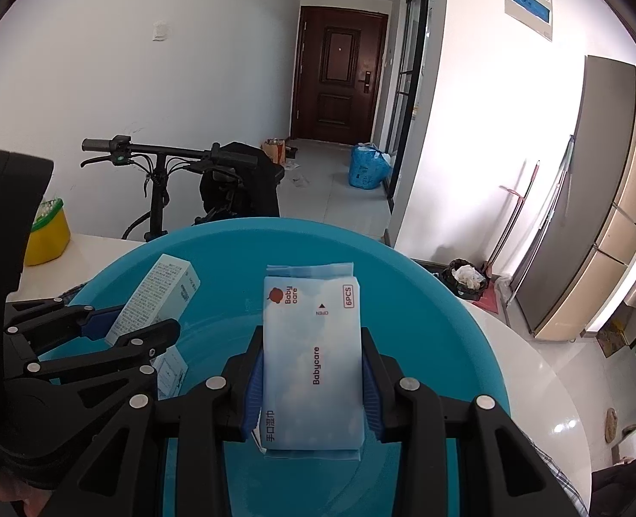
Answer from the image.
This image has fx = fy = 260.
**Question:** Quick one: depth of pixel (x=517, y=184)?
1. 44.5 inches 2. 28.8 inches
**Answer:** 1.

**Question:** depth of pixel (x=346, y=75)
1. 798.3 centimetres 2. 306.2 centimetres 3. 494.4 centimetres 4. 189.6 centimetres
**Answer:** 2.

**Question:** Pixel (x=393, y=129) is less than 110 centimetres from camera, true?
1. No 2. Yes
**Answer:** 1.

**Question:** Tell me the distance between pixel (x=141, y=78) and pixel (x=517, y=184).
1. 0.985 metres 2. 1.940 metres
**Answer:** 2.

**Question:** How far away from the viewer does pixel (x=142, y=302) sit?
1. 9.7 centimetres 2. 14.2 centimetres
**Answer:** 2.

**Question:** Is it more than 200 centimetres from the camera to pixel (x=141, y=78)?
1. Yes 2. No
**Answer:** 2.

